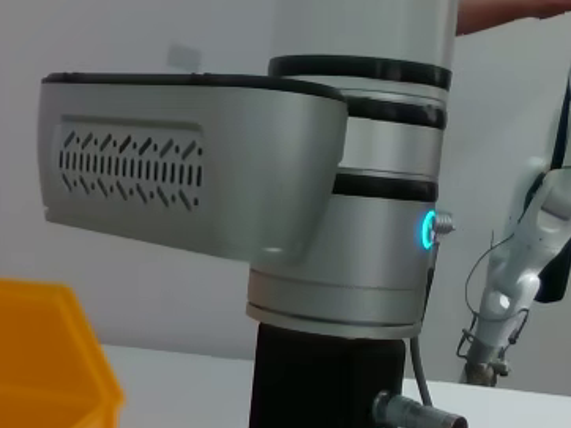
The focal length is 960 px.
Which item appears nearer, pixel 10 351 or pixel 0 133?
pixel 10 351

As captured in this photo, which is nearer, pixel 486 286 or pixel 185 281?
pixel 185 281

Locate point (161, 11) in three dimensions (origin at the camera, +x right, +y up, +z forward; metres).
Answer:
(-0.109, 0.178, 0.845)

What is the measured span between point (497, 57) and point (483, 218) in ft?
1.376

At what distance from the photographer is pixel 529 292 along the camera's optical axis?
1934 millimetres

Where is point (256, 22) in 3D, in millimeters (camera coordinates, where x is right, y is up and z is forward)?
(-25, 165, 835)

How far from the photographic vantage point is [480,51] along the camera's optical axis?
257.5cm

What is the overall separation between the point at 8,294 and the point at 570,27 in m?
2.264

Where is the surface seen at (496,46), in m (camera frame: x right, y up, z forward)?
(0.540, 0.431, 2.569)

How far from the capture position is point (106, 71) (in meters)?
0.859

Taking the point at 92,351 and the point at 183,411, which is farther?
the point at 183,411

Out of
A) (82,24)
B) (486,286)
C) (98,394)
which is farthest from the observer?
(486,286)

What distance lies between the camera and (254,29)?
0.836 metres

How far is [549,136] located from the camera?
2342 millimetres

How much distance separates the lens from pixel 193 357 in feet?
2.740

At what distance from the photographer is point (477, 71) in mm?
2584

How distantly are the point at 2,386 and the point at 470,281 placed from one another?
65.39 inches

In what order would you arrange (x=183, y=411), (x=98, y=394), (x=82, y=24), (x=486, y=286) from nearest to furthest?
(x=98, y=394)
(x=183, y=411)
(x=82, y=24)
(x=486, y=286)

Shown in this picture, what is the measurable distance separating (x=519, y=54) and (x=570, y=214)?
31.46 inches

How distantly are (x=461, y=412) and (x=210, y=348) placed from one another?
0.816 feet

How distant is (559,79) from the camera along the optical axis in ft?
8.405

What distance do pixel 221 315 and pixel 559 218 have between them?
46.20 inches

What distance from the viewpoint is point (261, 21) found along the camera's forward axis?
83.5cm
